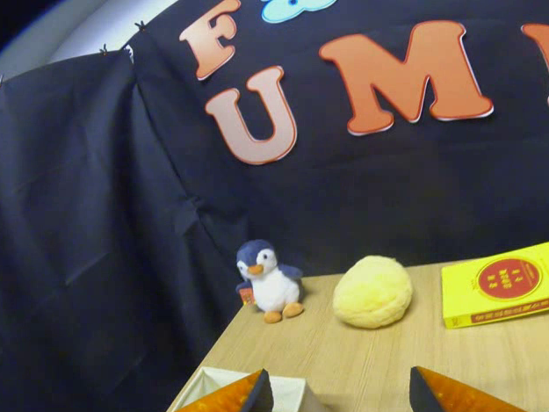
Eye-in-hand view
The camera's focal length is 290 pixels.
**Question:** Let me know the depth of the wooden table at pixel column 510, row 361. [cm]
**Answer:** Around 26.3 centimeters.

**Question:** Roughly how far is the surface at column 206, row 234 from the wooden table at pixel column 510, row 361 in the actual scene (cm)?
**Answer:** They're about 101.2 centimeters apart.

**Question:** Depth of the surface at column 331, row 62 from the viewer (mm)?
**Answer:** The camera is 670 millimeters from the surface at column 331, row 62.

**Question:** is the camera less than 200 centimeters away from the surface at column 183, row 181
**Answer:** yes

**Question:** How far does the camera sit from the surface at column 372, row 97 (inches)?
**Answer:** Approximately 25.9 inches.

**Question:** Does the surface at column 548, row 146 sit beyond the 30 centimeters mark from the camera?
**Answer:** yes

